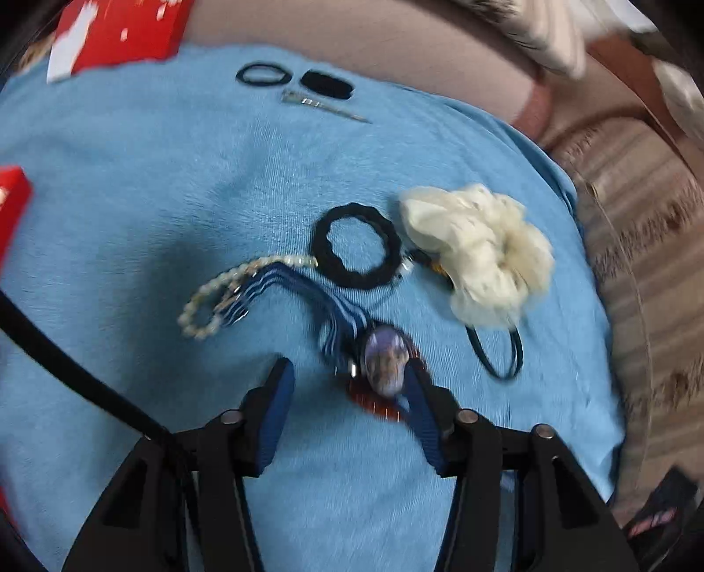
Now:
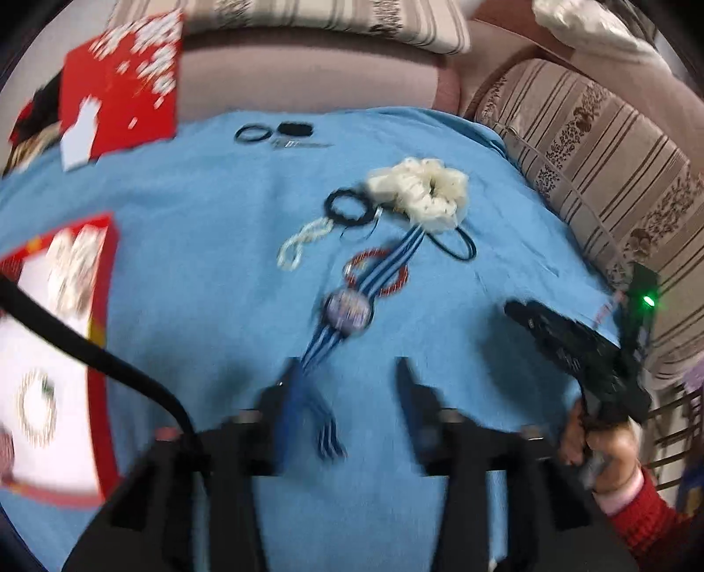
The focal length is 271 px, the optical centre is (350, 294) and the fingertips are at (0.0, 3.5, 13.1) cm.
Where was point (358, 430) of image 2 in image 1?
out of view
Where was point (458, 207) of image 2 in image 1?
[529, 297]
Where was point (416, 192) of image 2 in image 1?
[481, 256]
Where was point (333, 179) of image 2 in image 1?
[347, 181]
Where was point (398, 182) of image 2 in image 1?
[457, 228]
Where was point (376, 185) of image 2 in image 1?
[419, 216]
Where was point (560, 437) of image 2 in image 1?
out of view
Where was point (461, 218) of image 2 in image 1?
[521, 313]
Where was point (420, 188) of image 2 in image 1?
[489, 252]
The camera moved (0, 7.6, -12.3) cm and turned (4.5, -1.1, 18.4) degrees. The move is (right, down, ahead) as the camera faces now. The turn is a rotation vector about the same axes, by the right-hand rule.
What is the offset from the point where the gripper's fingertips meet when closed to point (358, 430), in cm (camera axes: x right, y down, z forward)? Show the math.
In image 1: out of view, so can't triangulate
Estimated depth ≈ 17.4 cm
Right of the camera ≈ 0.6 cm
Down from the camera ≈ 9.6 cm
Offset = (right, down, depth) - fingertips = (0.6, 9.6, 17.4) - (0.0, 3.5, 13.1) = (0.6, 6.1, 4.3) cm
Between the fingers? no
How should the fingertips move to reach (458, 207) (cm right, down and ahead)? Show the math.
In image 1: (529, 297)
Lens distortion: too large to triangulate
Estimated depth ≈ 28.8 cm
Right of the camera ≈ 12.7 cm
Down from the camera ≈ -10.3 cm
Offset = (right, down, depth) - fingertips = (12.7, -10.3, 28.8) - (0.0, 3.5, 13.1) = (12.7, -13.8, 15.7) cm
Between the fingers? no
